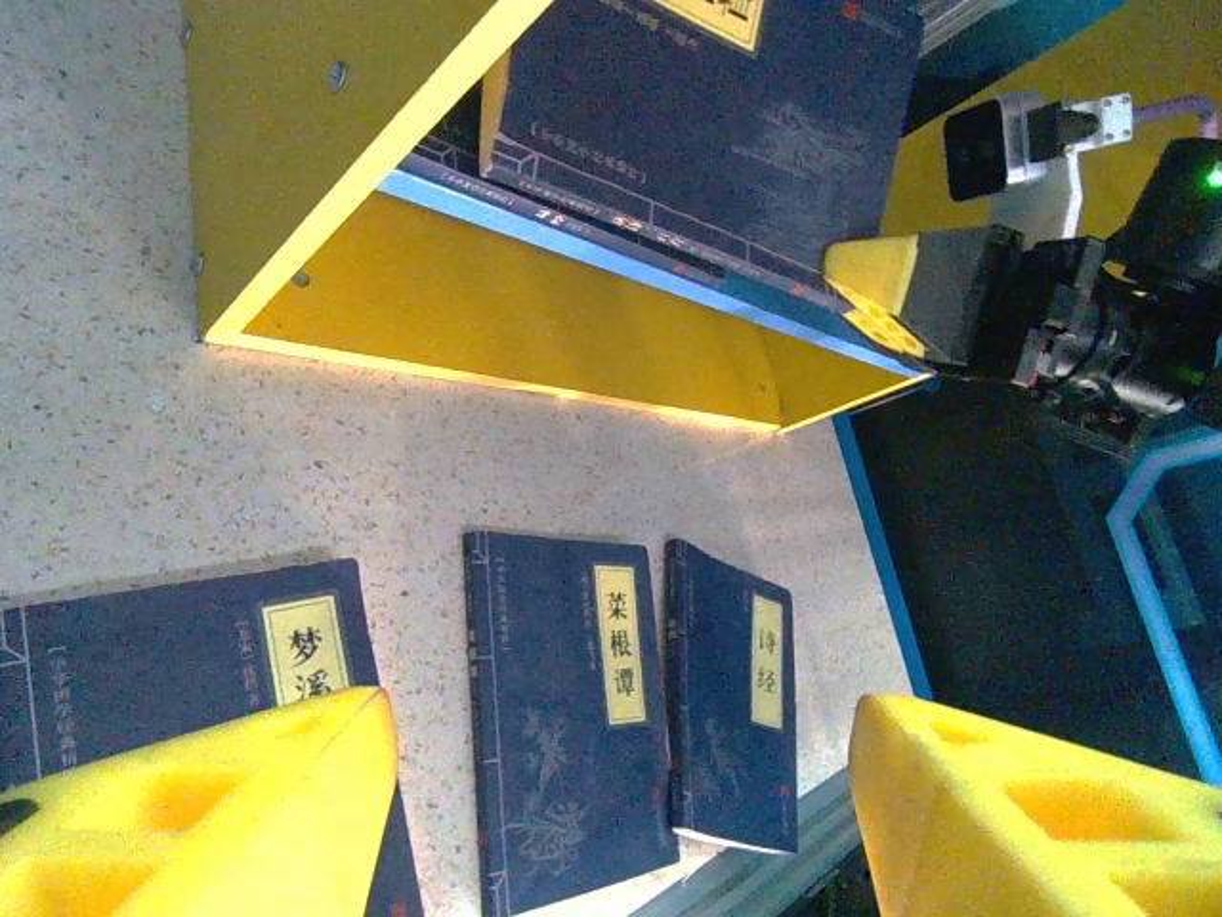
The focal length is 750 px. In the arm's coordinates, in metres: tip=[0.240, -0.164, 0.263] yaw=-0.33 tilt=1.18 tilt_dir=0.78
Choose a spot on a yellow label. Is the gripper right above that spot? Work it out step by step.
Yellow label: at (613, 581)
Going straight down, the gripper lands at: (74, 804)
Gap right in the picture ~ 0.242 m
Gap up in the picture ~ 0.137 m
Picture right, in the arm's axes = (cos(yaw), sin(yaw)) = (cos(-0.33), sin(-0.33)) = (0.946, -0.324)
Picture up, in the arm's axes = (-sin(yaw), cos(yaw)) = (0.324, 0.946)
Move = gap right * picture right + gap up * picture up = 0.242 * (0.946, -0.324) + 0.137 * (0.324, 0.946) = (0.273, 0.051) m
Goal = tip + move = (0.240, -0.164) + (0.273, 0.051) = (0.513, -0.113) m
Length of the move = sqrt(0.273**2 + 0.051**2) = 0.278 m
Lined up (within 0.02 m)? 0.278 >= 0.02, so no
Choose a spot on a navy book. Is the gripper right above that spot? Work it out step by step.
Navy book: at (566, 663)
Going straight down, the gripper lands at: (74, 804)
Gap right in the picture ~ 0.209 m
Gap up in the picture ~ 0.082 m
Picture right, in the arm's axes = (cos(yaw), sin(yaw)) = (cos(-0.33), sin(-0.33)) = (0.946, -0.324)
Picture up, in the arm's axes = (-sin(yaw), cos(yaw)) = (0.324, 0.946)
Move = gap right * picture right + gap up * picture up = 0.209 * (0.946, -0.324) + 0.082 * (0.324, 0.946) = (0.224, 0.010) m
Goal = tip + move = (0.240, -0.164) + (0.224, 0.010) = (0.464, -0.154) m
Length of the move = sqrt(0.224**2 + 0.010**2) = 0.224 m
Lined up (within 0.02 m)? 0.224 >= 0.02, so no
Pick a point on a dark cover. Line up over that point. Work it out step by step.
Dark cover: at (722, 144)
Going straight down, the gripper lands at: (74, 804)
Gap right in the picture ~ 0.100 m
Gap up in the picture ~ 0.236 m
Picture right, in the arm's axes = (cos(yaw), sin(yaw)) = (cos(-0.33), sin(-0.33)) = (0.946, -0.324)
Picture up, in the arm's axes = (-sin(yaw), cos(yaw)) = (0.324, 0.946)
Move = gap right * picture right + gap up * picture up = 0.100 * (0.946, -0.324) + 0.236 * (0.324, 0.946) = (0.171, 0.191) m
Goal = tip + move = (0.240, -0.164) + (0.171, 0.191) = (0.411, 0.027) m
Length of the move = sqrt(0.171**2 + 0.191**2) = 0.256 m
Lined up already (within 0.02 m)? 0.256 >= 0.02, so no
